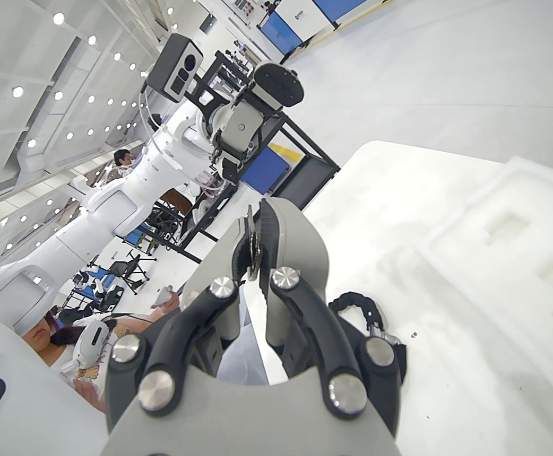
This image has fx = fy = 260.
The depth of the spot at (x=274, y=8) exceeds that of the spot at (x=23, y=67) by 1.75 meters.
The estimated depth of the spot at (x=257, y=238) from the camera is 0.12 meters.
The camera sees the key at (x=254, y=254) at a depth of 0.12 meters.
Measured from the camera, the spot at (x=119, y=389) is 0.06 meters away.
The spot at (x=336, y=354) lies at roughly 0.07 meters from the camera.
